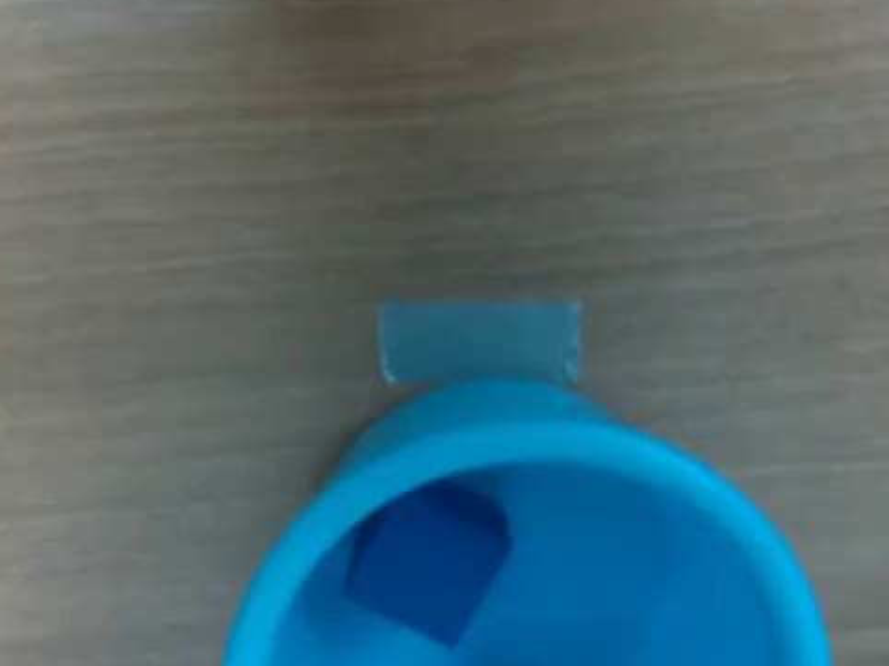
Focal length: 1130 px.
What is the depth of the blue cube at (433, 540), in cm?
23.2
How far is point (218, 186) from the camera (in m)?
0.236
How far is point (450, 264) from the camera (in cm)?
24.2
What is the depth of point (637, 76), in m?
0.235
